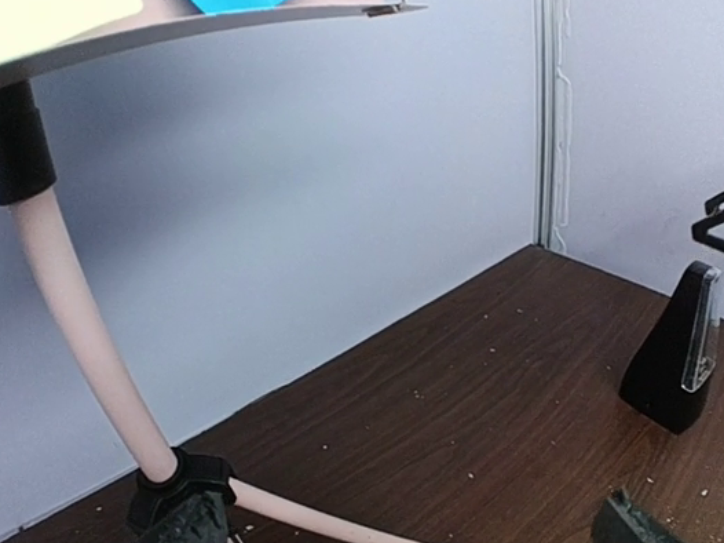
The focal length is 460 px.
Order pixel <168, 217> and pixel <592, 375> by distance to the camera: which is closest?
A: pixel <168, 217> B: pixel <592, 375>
A
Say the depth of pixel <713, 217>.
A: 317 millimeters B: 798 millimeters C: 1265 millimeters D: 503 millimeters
A
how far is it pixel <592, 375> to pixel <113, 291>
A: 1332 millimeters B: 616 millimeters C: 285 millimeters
B
